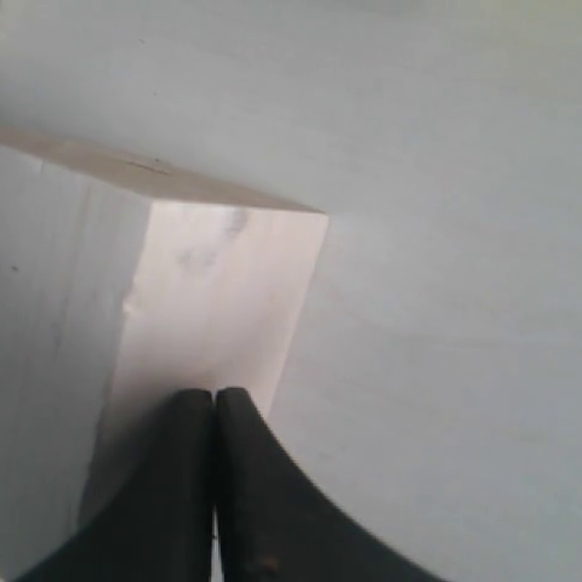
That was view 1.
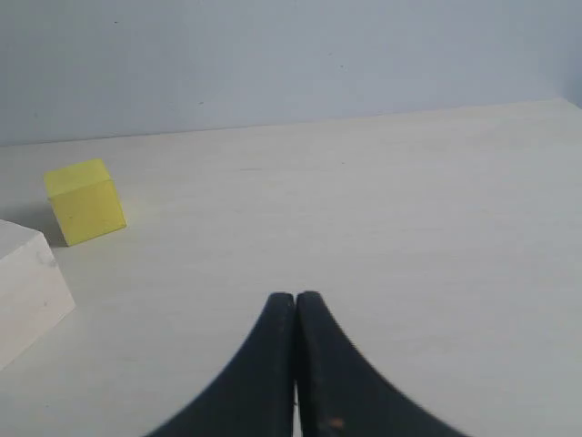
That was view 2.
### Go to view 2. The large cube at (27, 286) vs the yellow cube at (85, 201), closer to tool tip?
The large cube

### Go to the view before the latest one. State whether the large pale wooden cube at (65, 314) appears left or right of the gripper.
Left

